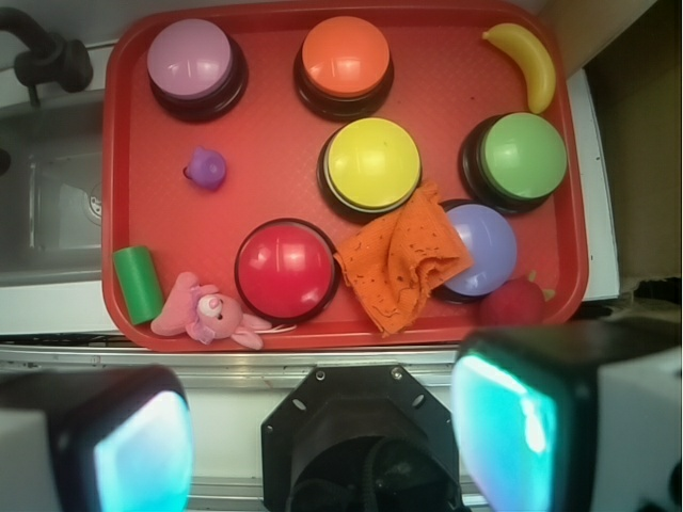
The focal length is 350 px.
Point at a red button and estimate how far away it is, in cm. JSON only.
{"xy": [285, 268], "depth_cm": 26.5}
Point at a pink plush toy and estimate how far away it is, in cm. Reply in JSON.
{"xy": [203, 316], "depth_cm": 26.6}
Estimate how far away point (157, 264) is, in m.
0.295
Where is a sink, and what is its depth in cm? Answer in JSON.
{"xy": [48, 203], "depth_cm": 30.6}
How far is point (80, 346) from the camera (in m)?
0.293
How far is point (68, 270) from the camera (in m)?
0.299
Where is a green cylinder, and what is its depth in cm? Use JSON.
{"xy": [137, 284], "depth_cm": 27.3}
